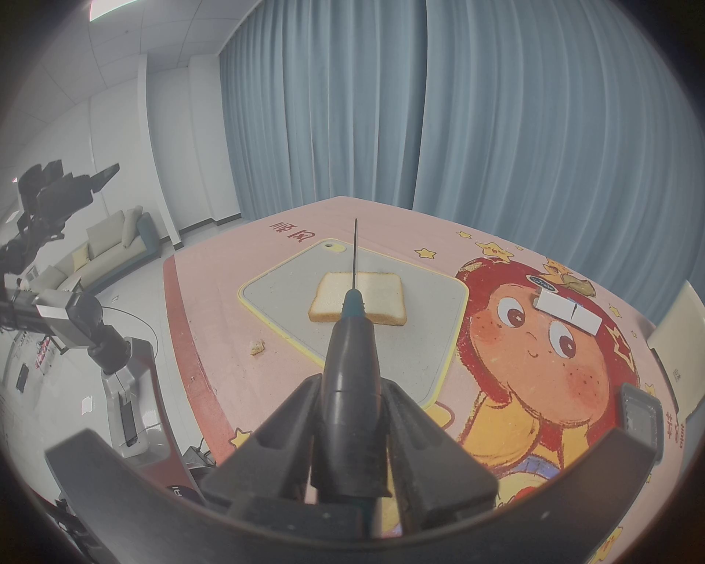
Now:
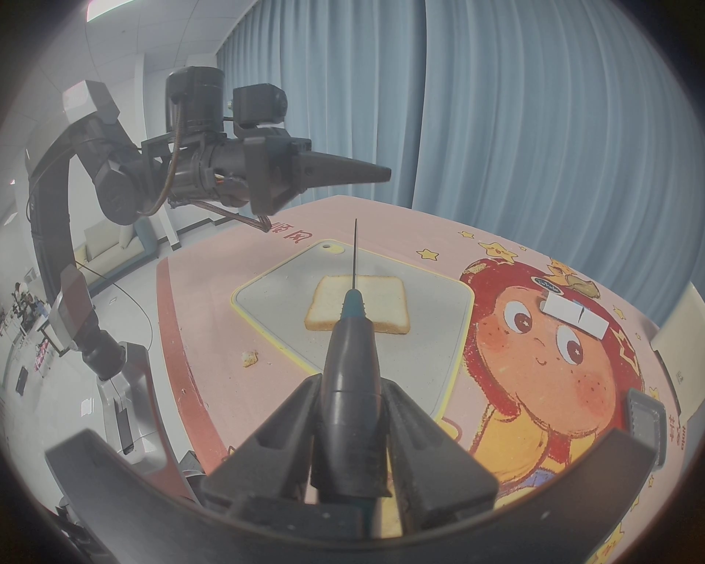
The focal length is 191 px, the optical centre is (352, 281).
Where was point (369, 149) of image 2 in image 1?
[370, 151]
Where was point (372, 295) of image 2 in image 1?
[372, 289]
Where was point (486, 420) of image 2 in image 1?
[478, 406]
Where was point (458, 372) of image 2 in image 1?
[451, 361]
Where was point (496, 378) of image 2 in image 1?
[488, 367]
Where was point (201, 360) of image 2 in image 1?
[210, 349]
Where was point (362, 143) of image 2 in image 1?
[364, 146]
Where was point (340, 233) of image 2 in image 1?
[342, 233]
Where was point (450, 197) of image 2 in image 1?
[450, 198]
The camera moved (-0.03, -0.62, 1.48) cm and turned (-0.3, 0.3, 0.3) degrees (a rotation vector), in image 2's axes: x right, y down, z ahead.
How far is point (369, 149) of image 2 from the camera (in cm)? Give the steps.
In image 1: (370, 151)
Lens distortion: too large to triangulate
Estimated depth ≈ 97.6 cm
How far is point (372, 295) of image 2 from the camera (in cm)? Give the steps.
In image 1: (372, 289)
Lens distortion: small
Corrected for the turn = (372, 289) rotated by (0.3, -0.3, -0.3) degrees = (371, 288)
Parallax in y = 288 - 295 = -7 px, too small to triangulate
Estimated depth ≈ 20.0 cm
